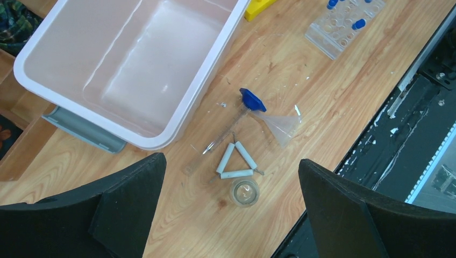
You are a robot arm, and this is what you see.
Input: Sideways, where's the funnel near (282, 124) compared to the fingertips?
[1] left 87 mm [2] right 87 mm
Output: 2
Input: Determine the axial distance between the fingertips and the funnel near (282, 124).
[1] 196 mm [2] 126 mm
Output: 1
